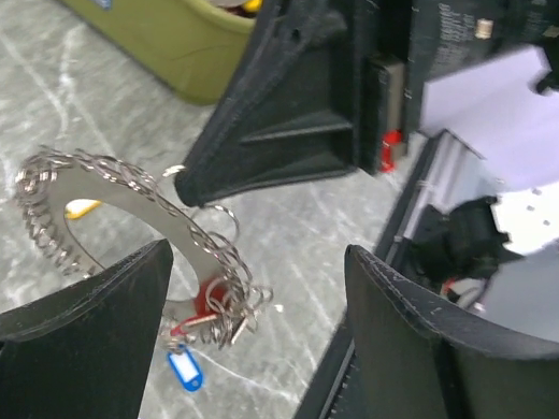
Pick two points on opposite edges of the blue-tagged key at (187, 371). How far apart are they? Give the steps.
Actual size ~ 3.8 cm
Edge pixels: (178, 355), (198, 389)
Apparent size = sqrt((198 - 178)**2 + (389 - 355)**2) = 39 px
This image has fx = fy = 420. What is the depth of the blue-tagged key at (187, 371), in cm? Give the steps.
Depth = focal length * actual size / apparent size = 420 * 3.8 / 39 = 40.9 cm
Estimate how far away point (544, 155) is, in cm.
71.9
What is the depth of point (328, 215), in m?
0.570
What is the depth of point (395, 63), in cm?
15.9
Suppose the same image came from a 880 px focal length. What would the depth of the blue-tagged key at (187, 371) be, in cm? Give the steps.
Depth = focal length * actual size / apparent size = 880 * 3.8 / 39 = 85.7 cm
